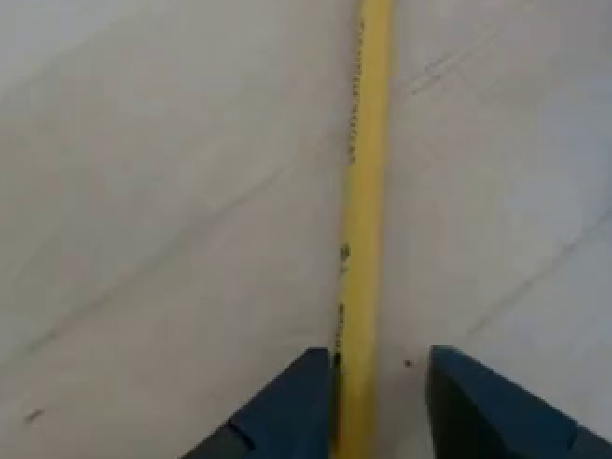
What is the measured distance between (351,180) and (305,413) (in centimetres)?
5.5

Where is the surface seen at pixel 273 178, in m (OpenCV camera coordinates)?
(-0.007, -0.010, 0.121)

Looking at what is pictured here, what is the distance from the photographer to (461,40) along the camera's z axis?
13.0 centimetres

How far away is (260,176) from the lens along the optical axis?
121 mm

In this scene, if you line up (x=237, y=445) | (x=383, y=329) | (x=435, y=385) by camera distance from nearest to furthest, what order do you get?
(x=237, y=445) < (x=435, y=385) < (x=383, y=329)

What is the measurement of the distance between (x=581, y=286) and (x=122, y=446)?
0.093m

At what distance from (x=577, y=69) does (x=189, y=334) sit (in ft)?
0.318

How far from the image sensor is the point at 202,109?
12.3cm

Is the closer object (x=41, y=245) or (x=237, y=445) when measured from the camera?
(x=237, y=445)

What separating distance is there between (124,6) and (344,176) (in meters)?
0.058

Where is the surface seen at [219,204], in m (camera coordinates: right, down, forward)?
(-0.017, -0.005, 0.119)

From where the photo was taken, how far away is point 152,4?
0.128m

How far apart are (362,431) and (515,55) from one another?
0.275 feet

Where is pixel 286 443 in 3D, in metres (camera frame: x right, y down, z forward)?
(-0.002, 0.025, 0.068)

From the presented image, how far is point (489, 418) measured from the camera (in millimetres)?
74

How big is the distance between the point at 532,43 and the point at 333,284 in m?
0.067

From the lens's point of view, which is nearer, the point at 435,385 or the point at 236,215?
the point at 435,385

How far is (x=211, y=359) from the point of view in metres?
0.111

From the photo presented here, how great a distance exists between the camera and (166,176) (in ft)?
0.392

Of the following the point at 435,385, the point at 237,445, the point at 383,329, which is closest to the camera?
the point at 237,445

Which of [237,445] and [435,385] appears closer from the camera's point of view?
[237,445]

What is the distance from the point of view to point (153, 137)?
0.121 m

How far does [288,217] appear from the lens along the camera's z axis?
0.390ft
